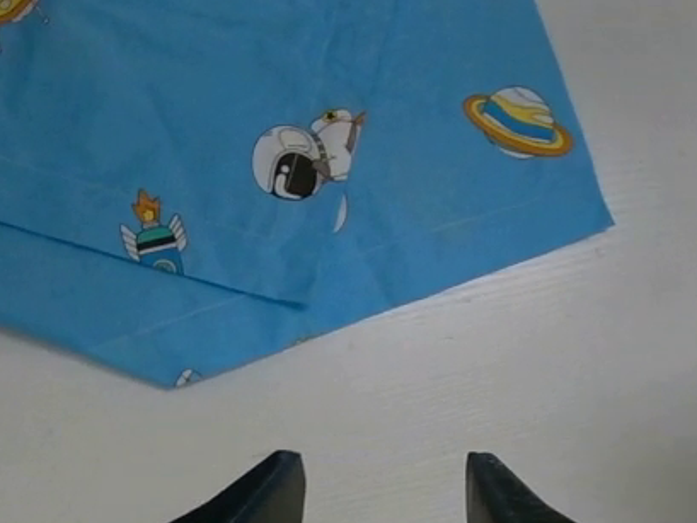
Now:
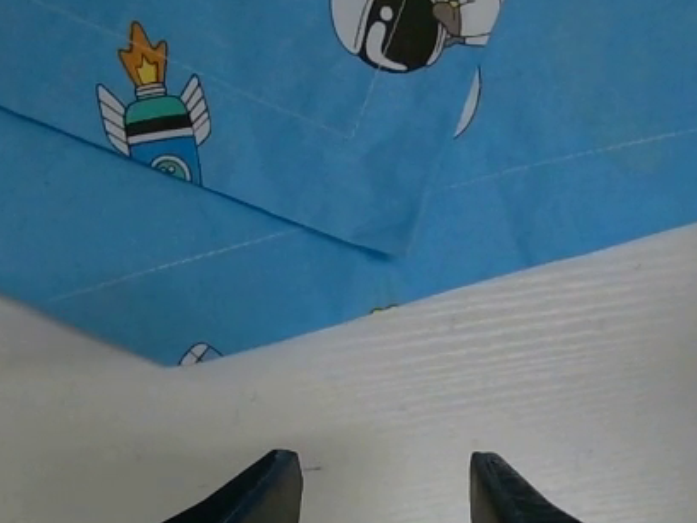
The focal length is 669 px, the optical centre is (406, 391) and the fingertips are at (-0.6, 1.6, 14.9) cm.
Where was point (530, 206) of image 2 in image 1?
[389, 269]
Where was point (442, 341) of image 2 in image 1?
[346, 359]
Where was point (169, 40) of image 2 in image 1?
[160, 196]
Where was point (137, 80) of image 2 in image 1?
[142, 220]
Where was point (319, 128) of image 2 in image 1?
[252, 235]
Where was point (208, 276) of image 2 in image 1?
[191, 328]
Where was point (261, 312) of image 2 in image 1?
[226, 348]
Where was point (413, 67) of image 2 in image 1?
[304, 196]
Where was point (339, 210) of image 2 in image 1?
[268, 281]
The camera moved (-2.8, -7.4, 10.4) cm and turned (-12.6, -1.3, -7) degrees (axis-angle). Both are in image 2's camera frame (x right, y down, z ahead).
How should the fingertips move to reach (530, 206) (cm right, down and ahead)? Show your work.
In image 1: (389, 269)
Lens distortion: small
Without the rotation = (389, 269) rotated by (12.6, 1.3, 7) degrees = (429, 108)
Parallax in x = 429 - 530 = -101 px
Pixels from centre = 429 - 406 = 23 px
Depth = (focal length · move right - pixels from centre · move ahead) / parallax = (669 · (-2.8) - 23 · 10.4) / (-101) = (-1873.2 - 239.2) / (-101) = -2112.4 / (-101) = 20.9 cm
Right of the camera = (x - centre x) · depth / focal length = (530 - 406) · 20.9 / 669 = 3.9 cm
Down from the camera = (y - centre y) · depth / focal length = (206 - 391) · 20.9 / 669 = -5.8 cm
Offset = (right, down, depth) - fingertips = (3.9, -5.8, 20.9) - (-0.6, 1.6, 14.9) = (4.5, -7.4, 6.0) cm
Between the fingers? no
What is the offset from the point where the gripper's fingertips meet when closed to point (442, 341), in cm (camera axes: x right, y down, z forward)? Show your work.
In image 1: (346, 359)
Lens distortion: small
Without the rotation = (346, 359) rotated by (12.6, 1.3, 7) degrees = (373, 202)
Parallax in y = 202 - 341 = -139 px
Pixels from centre = 202 - 391 = -189 px
Depth = (focal length · move down - pixels from centre · move ahead) / parallax = (669 · (-7.4) - (-189) · 10.4) / (-139) = (-4950.6 - (-1965.6)) / (-139) = -2985 / (-139) = 21.5 cm
Right of the camera = (x - centre x) · depth / focal length = (442 - 406) · 21.5 / 669 = 1.2 cm
Down from the camera = (y - centre y) · depth / focal length = (341 - 391) · 21.5 / 669 = -1.6 cm
Offset = (right, down, depth) - fingertips = (1.2, -1.6, 21.5) - (-0.6, 1.6, 14.9) = (1.8, -3.2, 6.6) cm
Between the fingers? no
